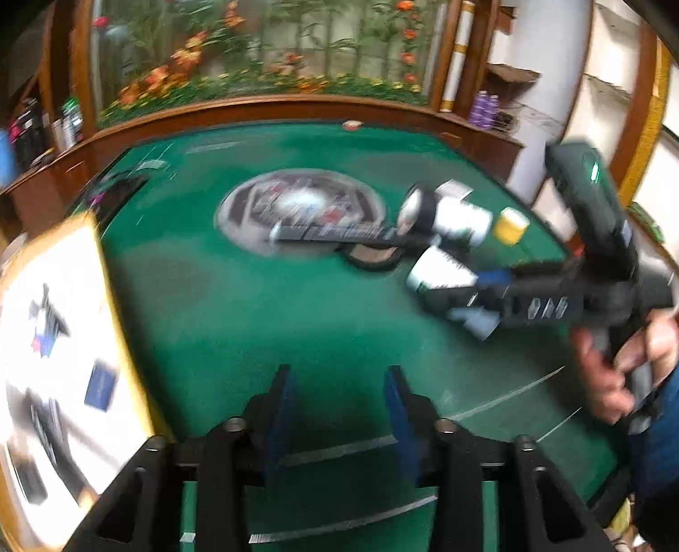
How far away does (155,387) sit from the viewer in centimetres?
14.3

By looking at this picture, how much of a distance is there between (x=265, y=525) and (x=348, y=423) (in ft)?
0.262

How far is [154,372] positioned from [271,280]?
0.389 ft

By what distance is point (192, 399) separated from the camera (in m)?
0.143

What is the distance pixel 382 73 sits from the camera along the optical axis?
3.681 feet

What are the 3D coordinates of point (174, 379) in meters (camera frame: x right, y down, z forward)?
(-0.110, 0.066, 0.150)

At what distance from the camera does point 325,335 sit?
0.191 metres

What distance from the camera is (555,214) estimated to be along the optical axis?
3.524ft

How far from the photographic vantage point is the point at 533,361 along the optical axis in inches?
7.46

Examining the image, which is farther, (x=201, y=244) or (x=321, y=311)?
(x=201, y=244)

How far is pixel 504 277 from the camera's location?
19.3 cm

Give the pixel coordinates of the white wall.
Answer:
[555,75]

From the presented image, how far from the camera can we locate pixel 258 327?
189 mm

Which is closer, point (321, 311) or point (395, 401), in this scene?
point (395, 401)

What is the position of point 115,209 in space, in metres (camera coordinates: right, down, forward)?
(-0.305, -0.100, 0.278)

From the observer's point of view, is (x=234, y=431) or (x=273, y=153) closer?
(x=234, y=431)

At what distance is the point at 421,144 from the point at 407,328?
54.5 centimetres

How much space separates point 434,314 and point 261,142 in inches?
17.64
